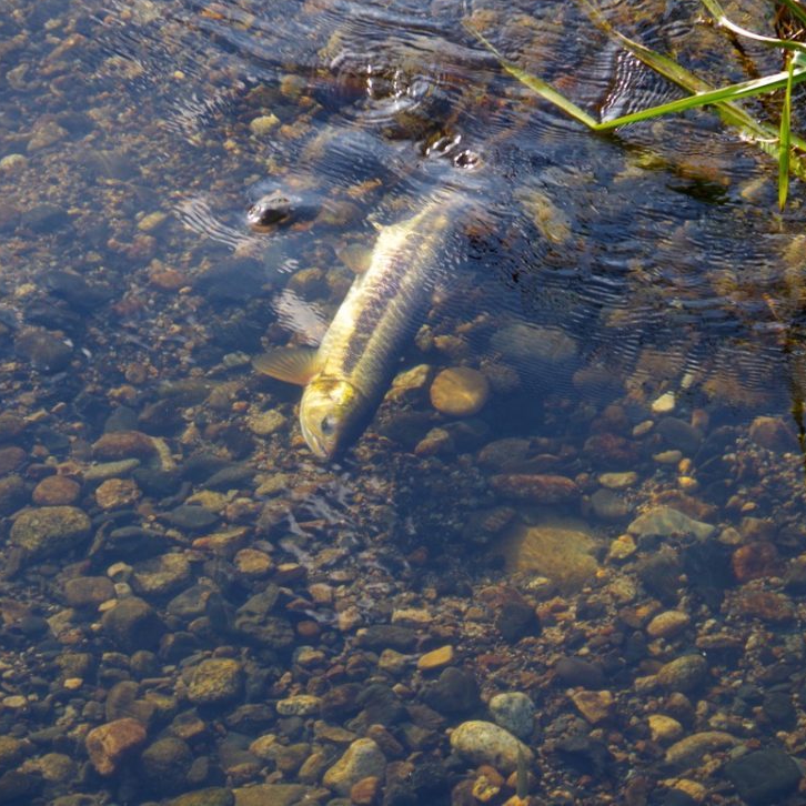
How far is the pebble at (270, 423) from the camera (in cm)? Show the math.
Opposite edges: (248, 427), (288, 419)
Actual span ≈ 22.0 cm
Apparent span = √((288 − 248)² + (427 − 419)²) = 41 px
Focal length ≈ 850 px
Distance from the camera = focal length × actual span / apparent span = 850 × 22.0 / 41 = 456.1 cm
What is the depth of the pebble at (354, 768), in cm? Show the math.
Opposite edges: (322, 780), (383, 752)
Actual span ≈ 29.2 cm
Apparent span = √((383 − 322)² + (780 − 752)²) = 67 px
Distance from the camera = focal length × actual span / apparent span = 850 × 29.2 / 67 = 370.4 cm
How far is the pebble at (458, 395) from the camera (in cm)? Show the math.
Opposite edges: (428, 392), (489, 392)
Actual span ≈ 32.0 cm
Apparent span = 489 − 428 = 61 px
Distance from the camera = focal length × actual span / apparent span = 850 × 32.0 / 61 = 445.9 cm
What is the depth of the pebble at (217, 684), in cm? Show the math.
Opposite edges: (184, 681), (242, 681)
Actual span ≈ 27.0 cm
Apparent span = 242 − 184 = 58 px
Distance from the camera = focal length × actual span / apparent span = 850 × 27.0 / 58 = 395.7 cm
